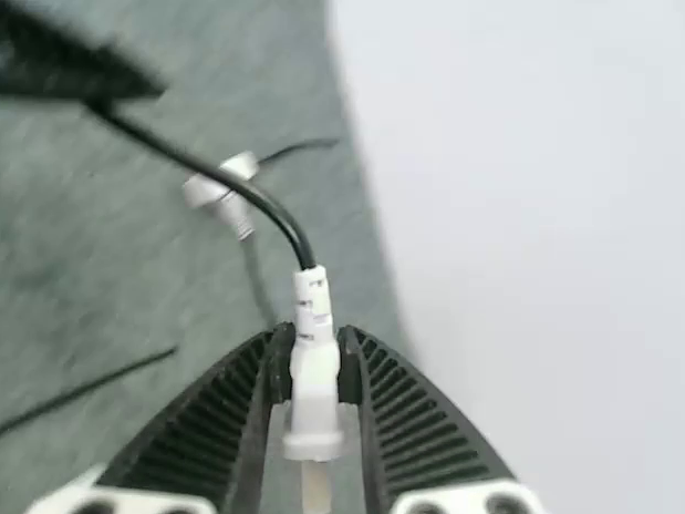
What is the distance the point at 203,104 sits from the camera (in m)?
0.396

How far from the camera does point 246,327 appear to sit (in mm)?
399

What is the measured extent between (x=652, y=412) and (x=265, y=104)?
1.383ft

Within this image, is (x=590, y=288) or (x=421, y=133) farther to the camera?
(x=421, y=133)

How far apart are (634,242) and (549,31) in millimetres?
180

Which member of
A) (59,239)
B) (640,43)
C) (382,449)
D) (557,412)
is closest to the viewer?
(382,449)

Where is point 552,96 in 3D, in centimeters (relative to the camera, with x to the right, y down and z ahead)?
(17.2, -13.1, 40.6)

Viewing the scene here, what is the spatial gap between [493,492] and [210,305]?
32.9 centimetres

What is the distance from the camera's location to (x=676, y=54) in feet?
1.136

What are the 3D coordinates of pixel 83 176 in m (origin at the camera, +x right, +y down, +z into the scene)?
(-0.167, -0.052, 0.328)

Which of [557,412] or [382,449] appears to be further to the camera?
[557,412]

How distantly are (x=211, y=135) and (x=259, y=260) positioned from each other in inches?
4.17

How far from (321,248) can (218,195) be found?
12.5 cm

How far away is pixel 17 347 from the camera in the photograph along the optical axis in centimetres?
29.1

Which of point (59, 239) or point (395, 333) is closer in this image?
point (59, 239)

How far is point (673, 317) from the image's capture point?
388mm

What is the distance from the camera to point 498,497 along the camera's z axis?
0.075m

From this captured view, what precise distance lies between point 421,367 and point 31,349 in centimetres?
37.8

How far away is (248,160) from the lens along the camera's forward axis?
387 millimetres

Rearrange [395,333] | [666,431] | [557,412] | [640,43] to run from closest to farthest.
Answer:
1. [640,43]
2. [666,431]
3. [557,412]
4. [395,333]

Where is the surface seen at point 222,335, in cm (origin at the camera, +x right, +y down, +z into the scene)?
(-9.1, 6.0, 38.5)

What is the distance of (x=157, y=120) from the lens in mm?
368

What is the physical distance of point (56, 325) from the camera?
0.307m
